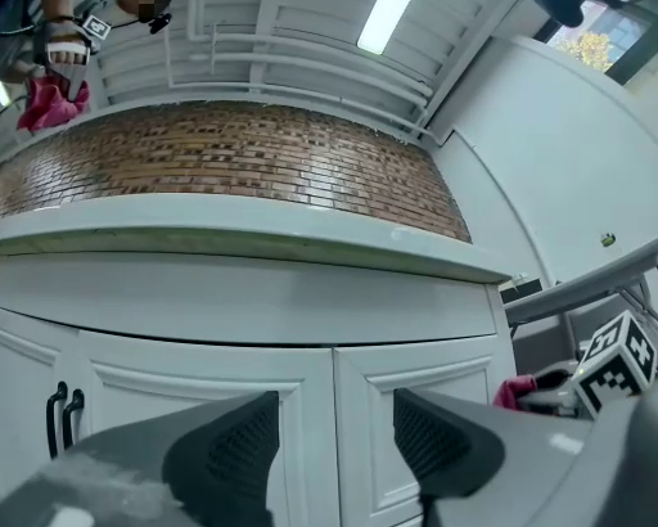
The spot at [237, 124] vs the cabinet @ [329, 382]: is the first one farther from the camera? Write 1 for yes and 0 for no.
1

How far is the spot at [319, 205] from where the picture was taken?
That's 94.1 centimeters.

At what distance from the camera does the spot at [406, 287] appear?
I'd say 23.8 centimeters.

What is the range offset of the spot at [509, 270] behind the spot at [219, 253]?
Approximately 9.5 centimeters.

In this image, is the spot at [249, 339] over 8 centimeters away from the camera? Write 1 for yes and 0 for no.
1

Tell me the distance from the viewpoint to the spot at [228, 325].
I'd say 16.3 centimeters.

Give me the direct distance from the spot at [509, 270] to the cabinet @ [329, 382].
Somewhere around 37.0 centimeters.

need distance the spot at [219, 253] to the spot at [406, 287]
They're about 22.4 centimeters apart.

